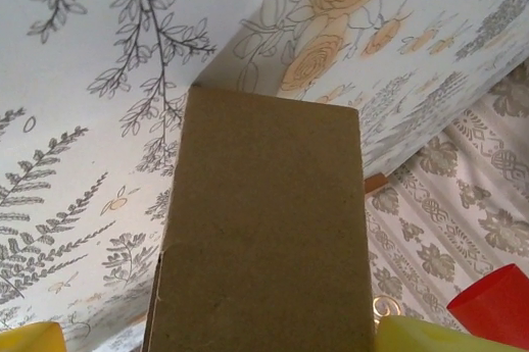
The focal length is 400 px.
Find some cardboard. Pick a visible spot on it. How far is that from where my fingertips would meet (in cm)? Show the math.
Where the fingertips would meet: at (220, 338), depth ≈ 9.4 cm
Cardboard: at (257, 346), depth ≈ 9.1 cm
Forward = object depth - fingertip depth = 9.1 - 9.4 = -0.3 cm
Right of the fingertips ≈ 0.9 cm
Down from the fingertips ≈ 0.1 cm
Distance = √(forward² + right² + down²) = √((-0.3)² + 0.9² + 0.1²) = 1.0 cm
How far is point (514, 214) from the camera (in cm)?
51.4
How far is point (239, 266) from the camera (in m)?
0.096
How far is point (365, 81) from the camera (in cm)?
19.5
